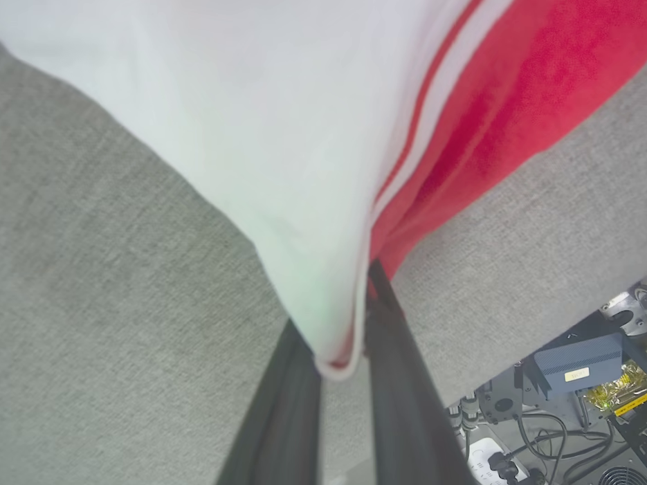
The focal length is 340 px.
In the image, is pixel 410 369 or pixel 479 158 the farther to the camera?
pixel 479 158

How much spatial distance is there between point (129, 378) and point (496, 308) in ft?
0.508

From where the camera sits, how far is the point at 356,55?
0.277ft

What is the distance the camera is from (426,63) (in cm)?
8.4

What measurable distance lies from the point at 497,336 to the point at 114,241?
15.3cm

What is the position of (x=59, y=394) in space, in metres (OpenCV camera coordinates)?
(-0.112, 0.065, 0.156)

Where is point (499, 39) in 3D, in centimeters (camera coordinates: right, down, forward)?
(4.7, -5.5, 8.4)

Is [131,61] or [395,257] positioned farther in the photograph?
[395,257]

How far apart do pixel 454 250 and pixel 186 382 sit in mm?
123

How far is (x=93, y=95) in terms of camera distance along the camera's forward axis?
0.323ft

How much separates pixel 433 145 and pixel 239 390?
0.128 metres

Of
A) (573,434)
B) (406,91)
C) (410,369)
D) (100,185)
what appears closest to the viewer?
(410,369)

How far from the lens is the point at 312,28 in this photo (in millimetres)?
84

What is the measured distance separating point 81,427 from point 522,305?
205 mm

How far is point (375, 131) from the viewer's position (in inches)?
3.56

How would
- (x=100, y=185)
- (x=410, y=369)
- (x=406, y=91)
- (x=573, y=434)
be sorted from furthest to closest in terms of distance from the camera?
(x=573, y=434), (x=100, y=185), (x=406, y=91), (x=410, y=369)

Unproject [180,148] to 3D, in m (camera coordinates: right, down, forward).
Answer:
(-0.040, -0.027, 0.101)

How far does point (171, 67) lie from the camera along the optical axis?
0.090 metres

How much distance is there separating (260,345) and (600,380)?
0.431m

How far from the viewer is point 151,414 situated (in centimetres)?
16.1

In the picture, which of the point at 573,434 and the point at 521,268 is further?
the point at 573,434

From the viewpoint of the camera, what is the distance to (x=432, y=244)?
0.121 metres

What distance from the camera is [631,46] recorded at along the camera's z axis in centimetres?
8.5
